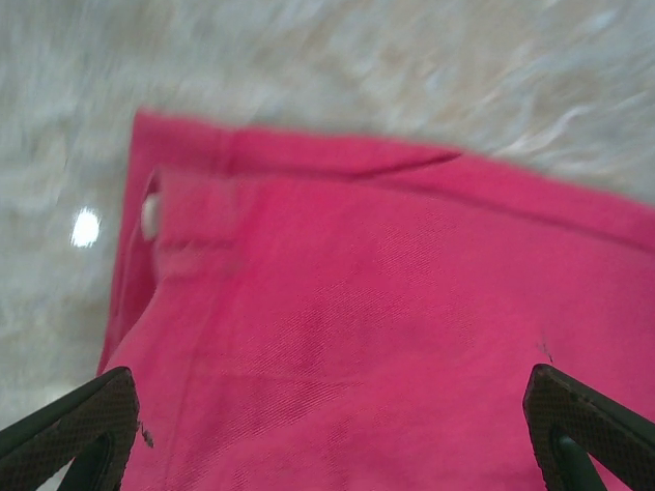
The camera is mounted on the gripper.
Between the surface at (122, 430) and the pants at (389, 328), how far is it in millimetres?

169 millimeters

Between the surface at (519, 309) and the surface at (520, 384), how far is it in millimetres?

50 millimeters

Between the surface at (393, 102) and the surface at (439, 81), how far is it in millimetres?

39 millimeters

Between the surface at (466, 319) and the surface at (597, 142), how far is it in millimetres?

186 millimeters

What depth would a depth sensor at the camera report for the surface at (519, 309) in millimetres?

269 millimeters

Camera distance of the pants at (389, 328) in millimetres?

236 millimeters

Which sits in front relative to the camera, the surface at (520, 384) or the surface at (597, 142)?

the surface at (520, 384)

